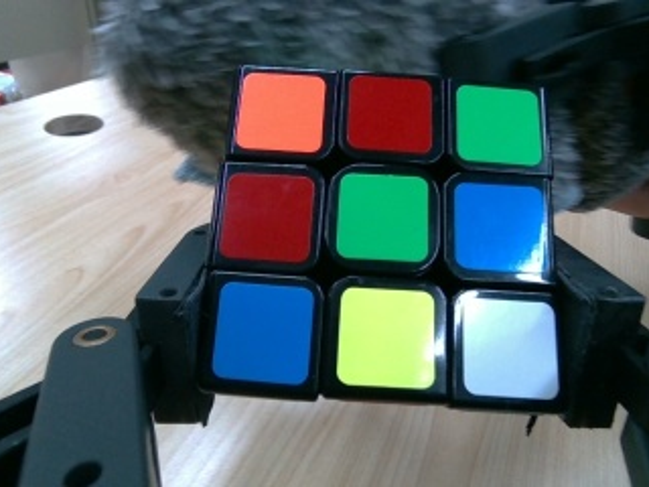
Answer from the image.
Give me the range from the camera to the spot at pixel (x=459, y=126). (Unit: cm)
8.4cm
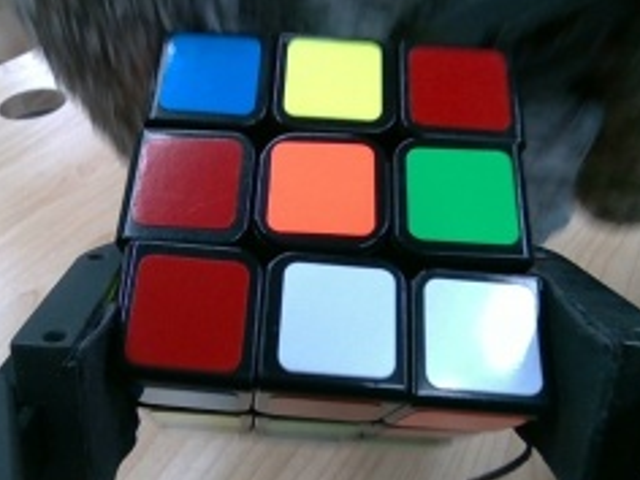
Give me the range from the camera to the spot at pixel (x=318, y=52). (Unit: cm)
9.8cm
